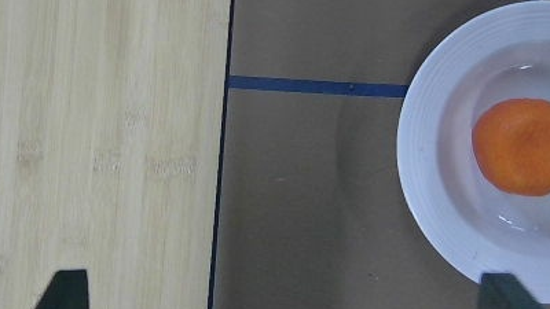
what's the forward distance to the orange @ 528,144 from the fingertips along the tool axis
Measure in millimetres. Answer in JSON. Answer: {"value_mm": 295}
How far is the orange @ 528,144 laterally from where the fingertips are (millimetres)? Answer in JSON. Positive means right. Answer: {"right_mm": 204}
